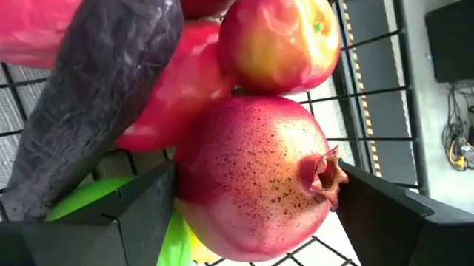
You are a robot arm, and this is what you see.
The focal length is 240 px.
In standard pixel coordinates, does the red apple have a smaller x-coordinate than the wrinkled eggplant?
No
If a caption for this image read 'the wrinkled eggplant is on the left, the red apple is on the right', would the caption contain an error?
No
